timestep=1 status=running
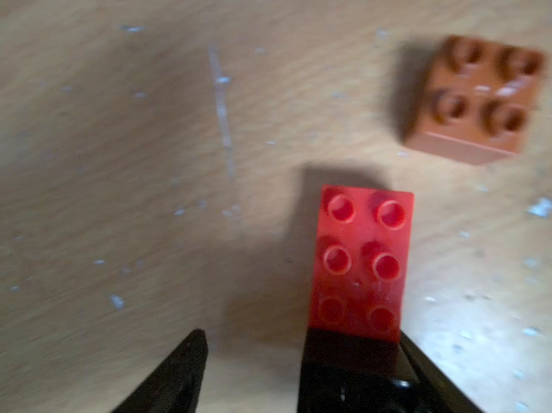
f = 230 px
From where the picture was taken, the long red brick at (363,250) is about seventy-six millimetres away.
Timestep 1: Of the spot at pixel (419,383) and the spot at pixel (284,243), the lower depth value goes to the spot at pixel (419,383).
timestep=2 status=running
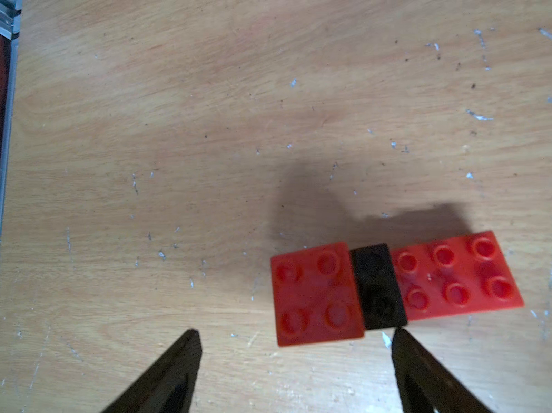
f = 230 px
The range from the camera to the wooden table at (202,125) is one hundred eighty millimetres.
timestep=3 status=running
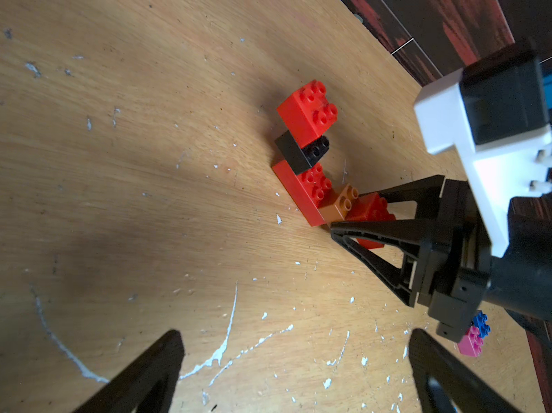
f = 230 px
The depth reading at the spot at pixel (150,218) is one hundred forty-seven millimetres.
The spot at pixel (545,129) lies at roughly ninety-two millimetres from the camera.
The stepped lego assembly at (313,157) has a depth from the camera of one hundred seventy-nine millimetres.
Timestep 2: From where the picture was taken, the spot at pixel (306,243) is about one hundred forty-five millimetres away.
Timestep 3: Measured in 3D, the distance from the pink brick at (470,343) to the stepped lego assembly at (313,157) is three hundred fifty-four millimetres.
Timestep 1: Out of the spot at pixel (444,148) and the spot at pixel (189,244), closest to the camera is the spot at pixel (444,148).
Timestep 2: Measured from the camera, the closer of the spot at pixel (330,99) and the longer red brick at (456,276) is the longer red brick at (456,276).
